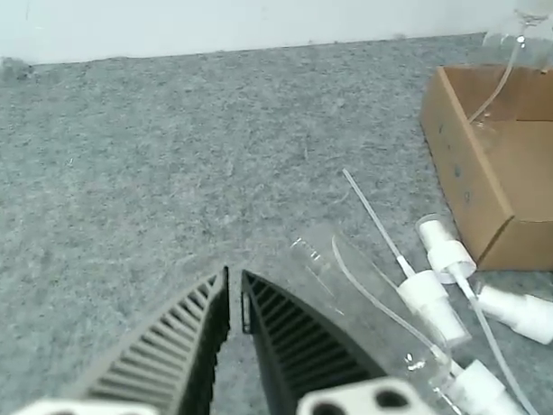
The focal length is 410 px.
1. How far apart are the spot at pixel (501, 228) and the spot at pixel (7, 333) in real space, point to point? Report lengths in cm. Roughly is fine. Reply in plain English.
The distance from the spot at pixel (501, 228) to the spot at pixel (7, 333) is 27 centimeters.
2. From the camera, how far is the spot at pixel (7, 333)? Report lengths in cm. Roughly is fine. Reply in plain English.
Looking through the camera, the spot at pixel (7, 333) is about 21 centimeters away.
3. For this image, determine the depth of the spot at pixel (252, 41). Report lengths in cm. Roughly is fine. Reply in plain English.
The spot at pixel (252, 41) lies at roughly 45 centimeters from the camera.
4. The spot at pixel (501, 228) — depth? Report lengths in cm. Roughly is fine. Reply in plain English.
The image puts the spot at pixel (501, 228) at a depth of 22 centimeters.
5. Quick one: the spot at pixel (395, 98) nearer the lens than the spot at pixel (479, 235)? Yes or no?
no
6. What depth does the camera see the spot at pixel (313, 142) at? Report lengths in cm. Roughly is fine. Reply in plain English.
The z-distance from the camera to the spot at pixel (313, 142) is 32 centimeters.
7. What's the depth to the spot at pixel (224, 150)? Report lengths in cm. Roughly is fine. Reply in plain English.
The spot at pixel (224, 150) is at a depth of 31 centimeters.
